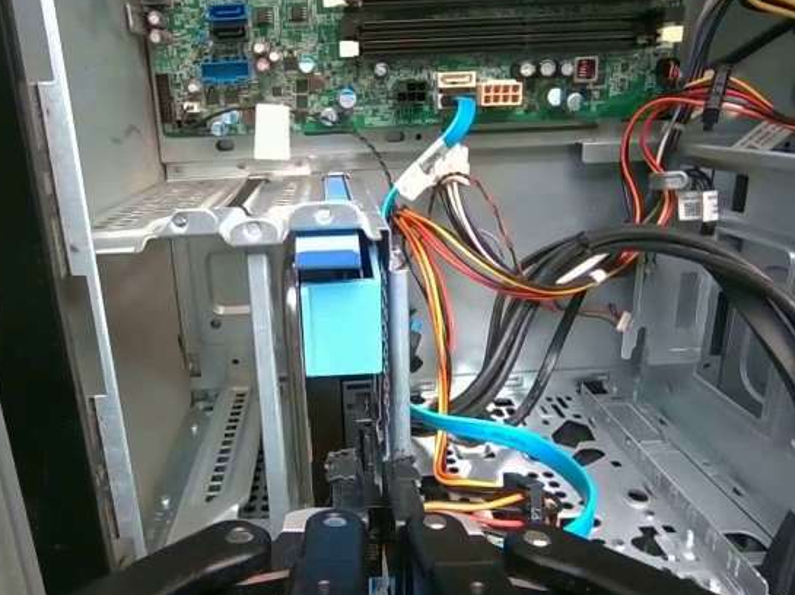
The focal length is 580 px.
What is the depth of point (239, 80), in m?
0.27
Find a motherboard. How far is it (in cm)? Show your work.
Pixel: (350, 19)
Endpoints: (145, 25), (680, 25)
Apparent size = 680 - 145 = 535 px
Actual size ~ 23.9 cm
Depth = focal length * actual size / apparent size = 580 * 23.9 / 535 = 25.9 cm
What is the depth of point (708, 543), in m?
0.21
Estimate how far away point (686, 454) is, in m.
0.27
